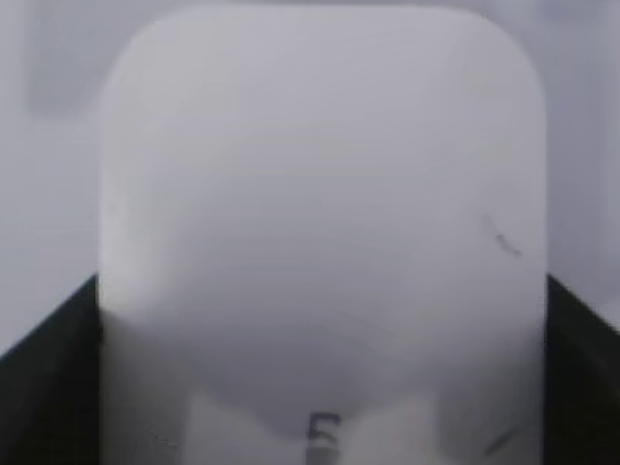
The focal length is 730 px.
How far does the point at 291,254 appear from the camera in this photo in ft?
0.323

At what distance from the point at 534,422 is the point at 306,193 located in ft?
0.142

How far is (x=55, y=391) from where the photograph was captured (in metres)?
0.087

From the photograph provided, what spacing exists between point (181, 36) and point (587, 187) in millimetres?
76

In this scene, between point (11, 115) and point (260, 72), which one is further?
point (11, 115)

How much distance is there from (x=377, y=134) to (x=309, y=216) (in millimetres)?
14

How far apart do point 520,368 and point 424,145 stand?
0.033 metres

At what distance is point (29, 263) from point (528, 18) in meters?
0.101

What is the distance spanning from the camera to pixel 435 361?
0.099 m

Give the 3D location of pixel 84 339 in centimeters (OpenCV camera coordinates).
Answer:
(-2.9, 1.4, 9.7)

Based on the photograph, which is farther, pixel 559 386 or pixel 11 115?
pixel 11 115

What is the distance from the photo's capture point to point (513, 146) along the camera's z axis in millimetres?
97

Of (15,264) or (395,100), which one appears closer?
(395,100)

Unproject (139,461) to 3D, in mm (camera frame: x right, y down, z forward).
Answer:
(-23, 31, 104)

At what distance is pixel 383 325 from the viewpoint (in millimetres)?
99

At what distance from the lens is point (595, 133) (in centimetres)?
12.7

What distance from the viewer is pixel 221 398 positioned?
0.331 ft

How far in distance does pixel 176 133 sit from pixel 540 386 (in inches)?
2.35

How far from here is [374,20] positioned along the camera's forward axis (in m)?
0.096

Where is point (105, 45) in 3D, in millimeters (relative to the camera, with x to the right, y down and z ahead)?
(-36, -33, 128)

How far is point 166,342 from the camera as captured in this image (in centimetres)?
10.1
